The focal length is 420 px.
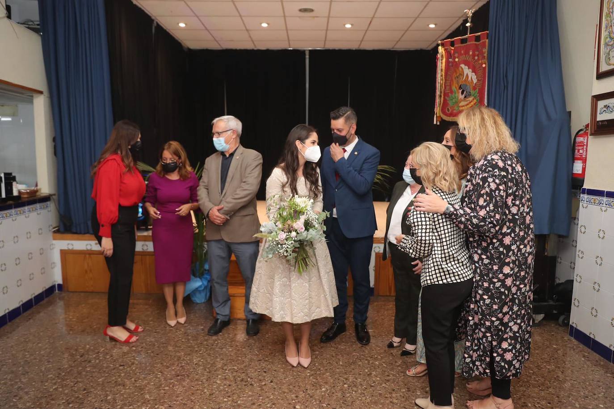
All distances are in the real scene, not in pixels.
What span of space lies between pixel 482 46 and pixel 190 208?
2.78 m

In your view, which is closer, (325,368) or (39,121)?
(325,368)

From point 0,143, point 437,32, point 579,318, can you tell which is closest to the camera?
point 579,318

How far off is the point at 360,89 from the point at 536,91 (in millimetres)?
5794

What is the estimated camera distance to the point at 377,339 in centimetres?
312

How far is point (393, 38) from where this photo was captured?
7383 mm

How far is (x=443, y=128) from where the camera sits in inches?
295

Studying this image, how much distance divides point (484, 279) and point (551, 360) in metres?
1.28

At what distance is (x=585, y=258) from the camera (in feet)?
9.81

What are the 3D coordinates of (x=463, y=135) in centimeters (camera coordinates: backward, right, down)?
(-211, 78, -34)

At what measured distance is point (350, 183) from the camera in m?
2.80

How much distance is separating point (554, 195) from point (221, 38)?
6157mm

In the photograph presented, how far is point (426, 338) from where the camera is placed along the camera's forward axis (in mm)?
2037

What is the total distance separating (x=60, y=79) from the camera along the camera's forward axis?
12.7ft

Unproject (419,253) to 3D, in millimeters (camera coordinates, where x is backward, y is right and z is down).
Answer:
(-2002, 532, 231)

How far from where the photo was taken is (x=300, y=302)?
259 cm

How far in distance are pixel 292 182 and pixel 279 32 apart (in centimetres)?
513

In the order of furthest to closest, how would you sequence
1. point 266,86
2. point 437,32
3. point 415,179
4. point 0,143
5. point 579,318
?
point 266,86, point 437,32, point 0,143, point 579,318, point 415,179

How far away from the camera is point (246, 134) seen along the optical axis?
905 cm

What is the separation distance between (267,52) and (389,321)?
22.2ft

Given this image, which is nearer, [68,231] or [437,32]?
[68,231]

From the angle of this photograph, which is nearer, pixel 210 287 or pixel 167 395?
pixel 167 395

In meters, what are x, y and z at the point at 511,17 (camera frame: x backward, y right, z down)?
(-3.35, 1.62, -1.48)
